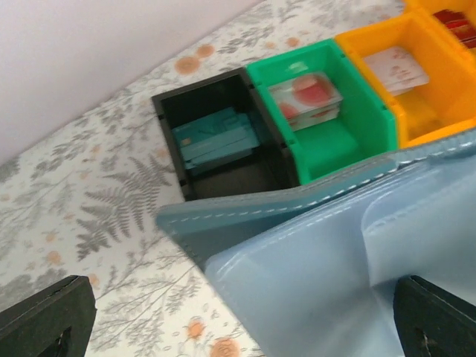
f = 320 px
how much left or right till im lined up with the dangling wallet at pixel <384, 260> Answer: 3.8 cm to the right
